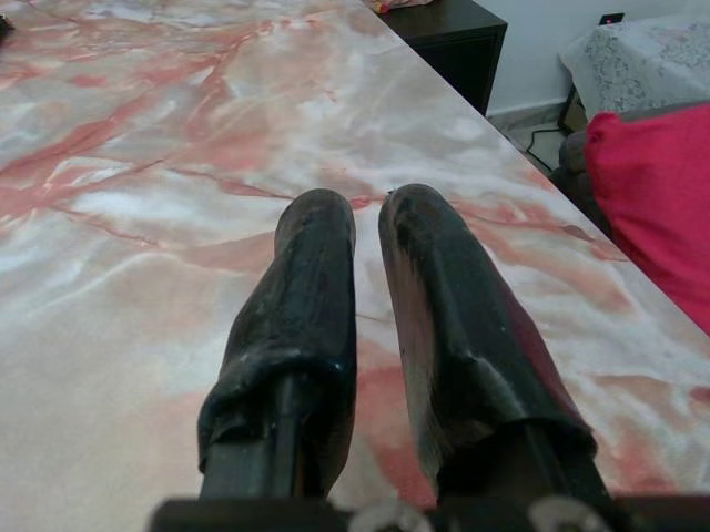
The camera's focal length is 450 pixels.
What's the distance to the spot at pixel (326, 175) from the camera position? 264 mm
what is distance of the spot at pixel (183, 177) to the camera 259 mm
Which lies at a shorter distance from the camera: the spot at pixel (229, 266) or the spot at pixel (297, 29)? The spot at pixel (229, 266)
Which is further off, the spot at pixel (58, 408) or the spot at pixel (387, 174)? The spot at pixel (387, 174)
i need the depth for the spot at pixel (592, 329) 193 mm
